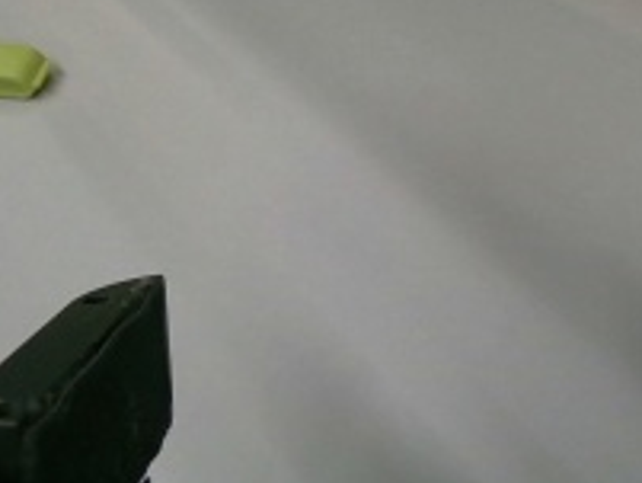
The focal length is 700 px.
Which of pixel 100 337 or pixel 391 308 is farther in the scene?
pixel 391 308

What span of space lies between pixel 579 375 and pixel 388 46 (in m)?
0.112

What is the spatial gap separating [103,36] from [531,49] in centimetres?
13.6

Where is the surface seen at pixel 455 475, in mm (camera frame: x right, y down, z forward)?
(26, 45, 132)

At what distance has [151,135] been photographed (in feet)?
0.661

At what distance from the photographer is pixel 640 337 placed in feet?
0.456

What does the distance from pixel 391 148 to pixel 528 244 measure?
0.149 ft

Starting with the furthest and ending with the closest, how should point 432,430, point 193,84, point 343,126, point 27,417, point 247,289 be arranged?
point 193,84
point 343,126
point 247,289
point 432,430
point 27,417

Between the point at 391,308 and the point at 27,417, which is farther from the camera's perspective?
the point at 391,308

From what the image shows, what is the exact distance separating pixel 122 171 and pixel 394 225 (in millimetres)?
79

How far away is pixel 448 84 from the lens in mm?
190

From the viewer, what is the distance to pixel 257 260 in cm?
17.0

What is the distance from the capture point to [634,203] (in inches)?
6.18

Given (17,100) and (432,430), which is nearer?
(432,430)

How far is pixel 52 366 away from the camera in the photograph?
6.8 centimetres

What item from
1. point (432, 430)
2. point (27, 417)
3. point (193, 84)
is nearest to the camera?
point (27, 417)

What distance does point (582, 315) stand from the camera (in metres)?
0.144

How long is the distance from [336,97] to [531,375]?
0.315 feet

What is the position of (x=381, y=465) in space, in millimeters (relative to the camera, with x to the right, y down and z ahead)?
(12, 44, 136)

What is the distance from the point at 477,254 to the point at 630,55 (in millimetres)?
75

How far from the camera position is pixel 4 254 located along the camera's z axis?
0.616 feet

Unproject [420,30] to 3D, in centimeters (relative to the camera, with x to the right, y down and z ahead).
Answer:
(2.9, -6.2, 20.5)

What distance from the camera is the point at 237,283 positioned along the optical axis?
0.549ft
